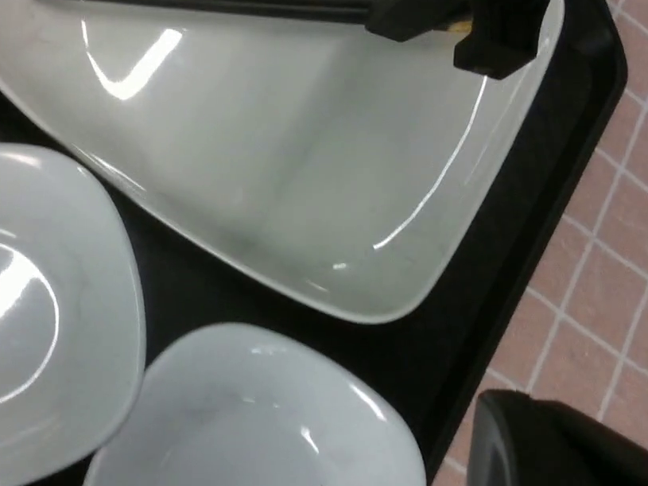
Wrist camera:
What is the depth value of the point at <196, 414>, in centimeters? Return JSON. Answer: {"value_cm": 29.1}
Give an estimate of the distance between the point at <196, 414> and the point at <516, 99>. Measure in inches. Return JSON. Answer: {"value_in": 9.1}
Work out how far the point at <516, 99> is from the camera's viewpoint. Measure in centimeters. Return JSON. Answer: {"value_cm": 38.8}
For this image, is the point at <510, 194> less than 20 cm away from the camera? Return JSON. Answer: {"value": false}
